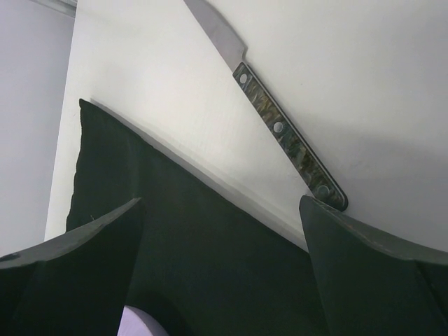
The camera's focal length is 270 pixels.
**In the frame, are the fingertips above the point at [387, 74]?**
No.

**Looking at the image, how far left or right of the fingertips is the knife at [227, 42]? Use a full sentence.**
The side-to-side move that centers the gripper on the knife at [227, 42] is 0.4 centimeters right.

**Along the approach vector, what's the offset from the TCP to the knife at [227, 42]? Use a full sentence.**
Along the gripper's pointing direction, the knife at [227, 42] lies ahead of the fingertips by 12.4 centimeters.

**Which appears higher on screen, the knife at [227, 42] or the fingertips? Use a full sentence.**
In the image, the knife at [227, 42] appears higher than the fingertips.

